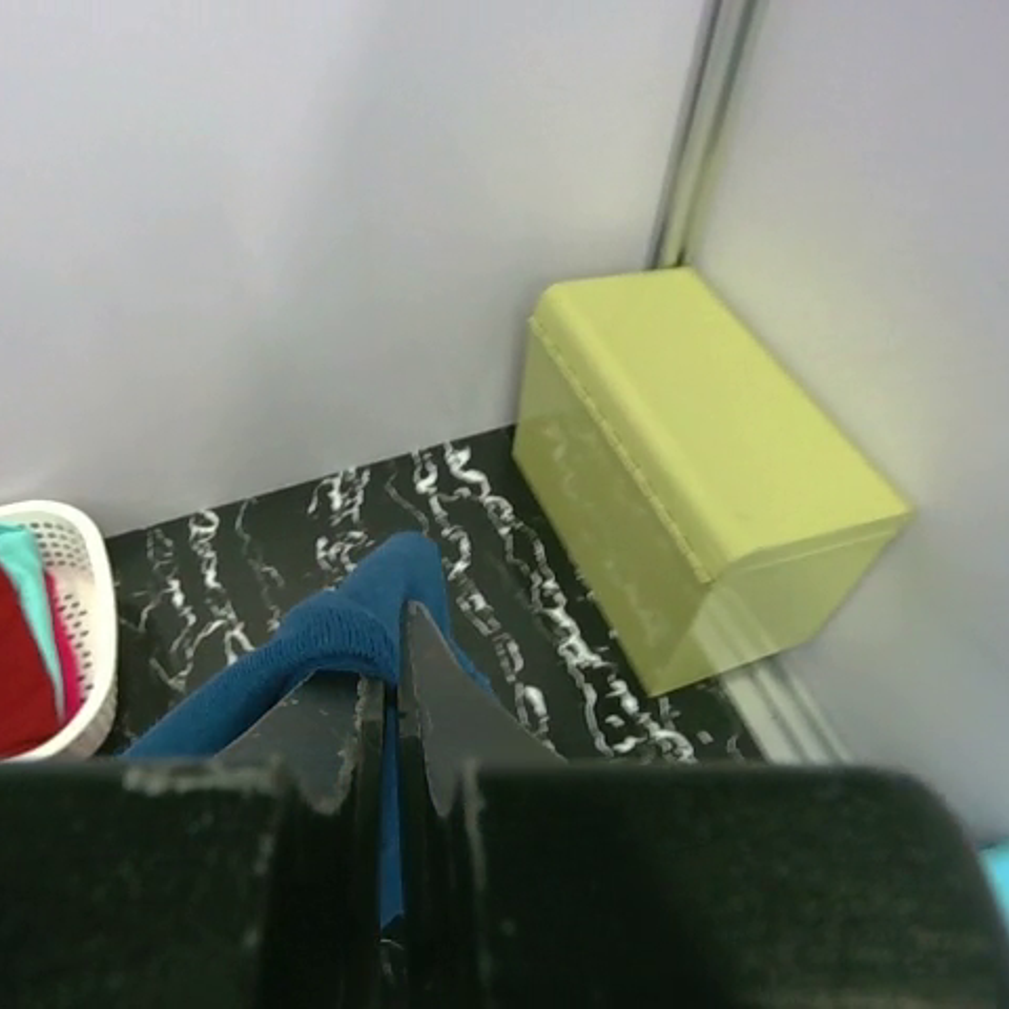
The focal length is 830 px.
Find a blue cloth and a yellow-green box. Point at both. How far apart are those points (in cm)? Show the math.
Blue cloth: pixel (341, 629), depth ≈ 12.1 cm
Yellow-green box: pixel (719, 516), depth ≈ 51.7 cm
Offset in the image plane ≈ 21.1 cm
Depth offset = 51.7 - 12.1 = 39.6 cm
Distance = sqrt(offset in the image plane^2 + depth offset^2) = sqrt(21.1^2 + 39.6^2) = 44.9 cm
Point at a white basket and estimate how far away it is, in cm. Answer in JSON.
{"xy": [76, 562], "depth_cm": 72.6}
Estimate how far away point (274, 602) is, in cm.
73.2
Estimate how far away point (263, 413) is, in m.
0.723
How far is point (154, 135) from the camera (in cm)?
50.5
